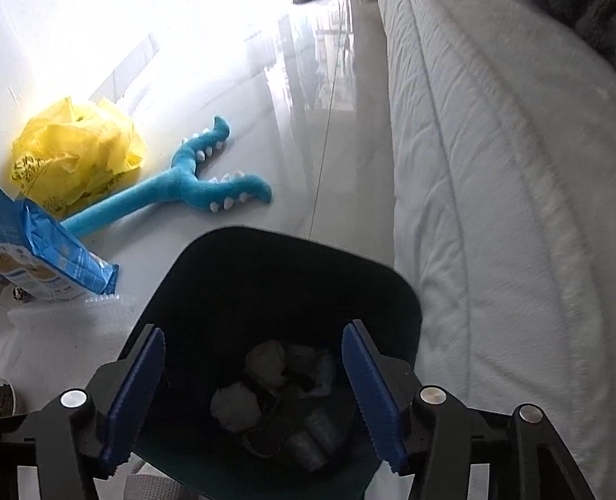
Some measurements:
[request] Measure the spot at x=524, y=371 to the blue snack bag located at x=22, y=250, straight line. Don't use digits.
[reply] Twenty-two inches
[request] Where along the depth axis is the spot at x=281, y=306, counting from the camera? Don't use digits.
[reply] Sixteen inches
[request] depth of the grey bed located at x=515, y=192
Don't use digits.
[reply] Six inches
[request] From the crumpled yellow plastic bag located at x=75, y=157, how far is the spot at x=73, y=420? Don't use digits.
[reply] Thirty inches
